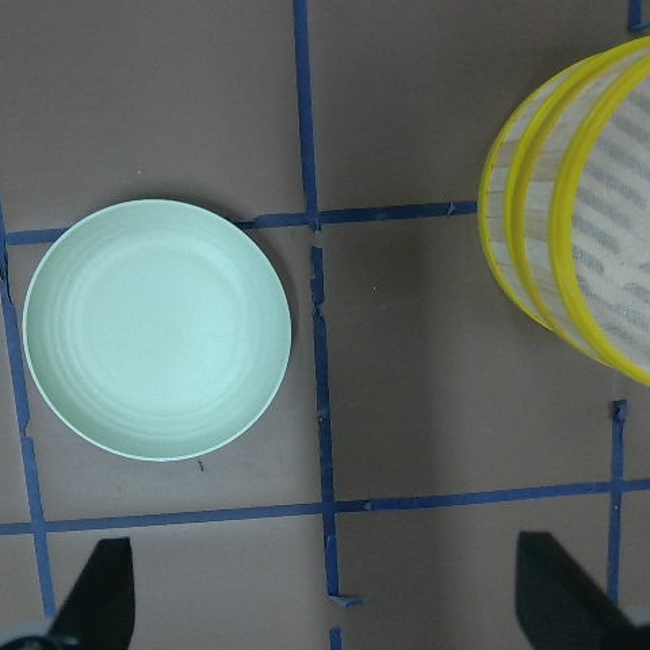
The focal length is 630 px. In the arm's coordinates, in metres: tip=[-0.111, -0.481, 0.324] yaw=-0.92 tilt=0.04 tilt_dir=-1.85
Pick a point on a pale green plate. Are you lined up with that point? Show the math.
Pale green plate: at (157, 328)
Where the gripper would land: (281, 342)
Error right in the image ≈ -0.096 m
Error up in the image ≈ 0.011 m
Image right, in the arm's axes = (cos(yaw), sin(yaw)) = (cos(-0.92), sin(-0.92)) = (0.606, -0.796)
Image up, in the arm's axes = (-sin(yaw), cos(yaw)) = (0.796, 0.606)
Move = error right * image right + error up * image up = -0.096 * (0.606, -0.796) + 0.011 * (0.796, 0.606) = (-0.049, 0.083) m
New position = tip + move = (-0.111, -0.481) + (-0.049, 0.083) = (-0.160, -0.398) m
Length of the move = sqrt((-0.049)^2 + 0.083^2) = 0.096 m
Lined up (within 0.02 m)? 0.096 >= 0.02, so no
